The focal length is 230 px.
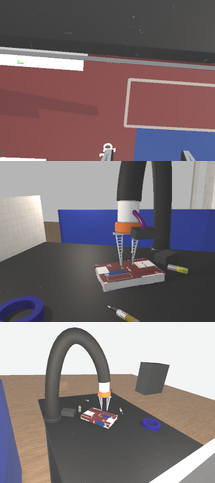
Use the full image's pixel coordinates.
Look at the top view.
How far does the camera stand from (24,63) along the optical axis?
130 mm

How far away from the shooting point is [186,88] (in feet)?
0.437

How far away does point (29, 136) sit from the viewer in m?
0.141

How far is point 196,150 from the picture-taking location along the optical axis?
14.3cm

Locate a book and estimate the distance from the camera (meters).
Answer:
[91,108], 0.137 meters

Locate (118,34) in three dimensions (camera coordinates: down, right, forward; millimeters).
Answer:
(-30, 7, 152)

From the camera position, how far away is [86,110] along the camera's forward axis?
0.449 feet

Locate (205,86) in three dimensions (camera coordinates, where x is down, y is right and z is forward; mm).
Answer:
(3, 57, 133)

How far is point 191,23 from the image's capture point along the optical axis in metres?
0.149

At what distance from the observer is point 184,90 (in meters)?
0.134

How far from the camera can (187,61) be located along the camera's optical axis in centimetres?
15.6
